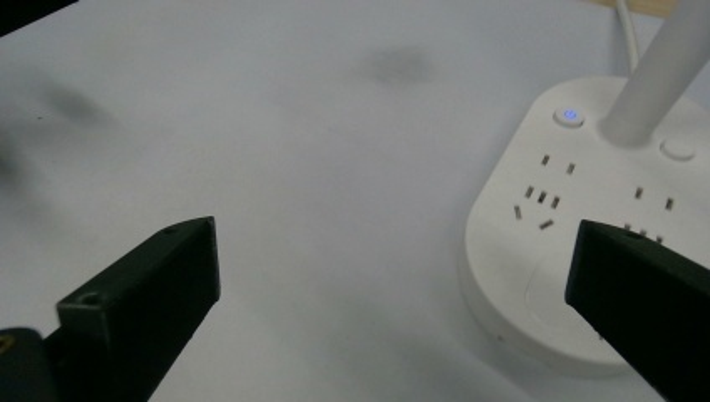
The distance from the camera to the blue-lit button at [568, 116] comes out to 8.1 inches.
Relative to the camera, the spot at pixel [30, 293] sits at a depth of 8.7 inches.
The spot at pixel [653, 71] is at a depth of 6.4 inches.
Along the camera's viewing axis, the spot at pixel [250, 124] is 11.1 inches out.
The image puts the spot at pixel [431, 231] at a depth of 8.2 inches.
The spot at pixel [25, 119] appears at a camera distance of 12.8 inches.
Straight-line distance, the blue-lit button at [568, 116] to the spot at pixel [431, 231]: 4.0 inches.
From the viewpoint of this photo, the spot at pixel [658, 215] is 6.5 inches away.
